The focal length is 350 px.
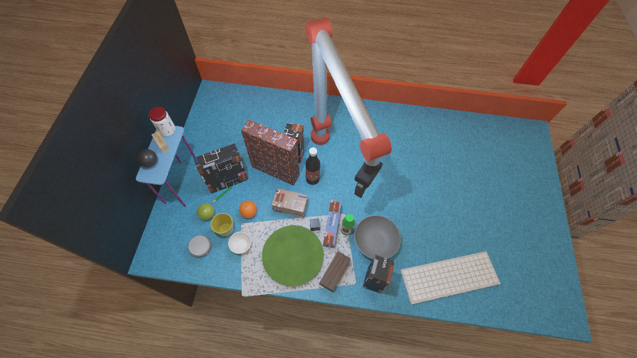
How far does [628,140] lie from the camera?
5.967 ft

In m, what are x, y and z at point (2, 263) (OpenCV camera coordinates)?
(-1.944, 0.518, 2.171)

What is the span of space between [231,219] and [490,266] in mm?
1019

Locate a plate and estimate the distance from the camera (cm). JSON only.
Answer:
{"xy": [292, 255], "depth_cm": 138.2}

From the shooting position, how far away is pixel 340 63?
1105 mm

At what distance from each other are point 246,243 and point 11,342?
167.5 centimetres

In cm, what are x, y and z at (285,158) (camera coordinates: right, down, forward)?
(-12.6, -7.7, 134.5)

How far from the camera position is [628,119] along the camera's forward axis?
1.836 m

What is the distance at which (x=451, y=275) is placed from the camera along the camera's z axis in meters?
1.345

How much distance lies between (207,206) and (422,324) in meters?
1.437

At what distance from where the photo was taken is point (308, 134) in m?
1.652

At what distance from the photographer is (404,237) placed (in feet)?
4.690

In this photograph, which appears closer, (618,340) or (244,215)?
(244,215)

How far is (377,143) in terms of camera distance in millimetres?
1019

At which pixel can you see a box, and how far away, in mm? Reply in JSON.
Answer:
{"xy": [289, 202], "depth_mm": 1422}

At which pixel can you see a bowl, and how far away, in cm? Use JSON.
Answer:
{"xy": [239, 242], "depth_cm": 140.1}

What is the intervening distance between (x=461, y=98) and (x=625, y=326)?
68.45 inches

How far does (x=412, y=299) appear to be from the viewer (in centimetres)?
130.5

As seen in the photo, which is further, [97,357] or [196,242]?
[97,357]
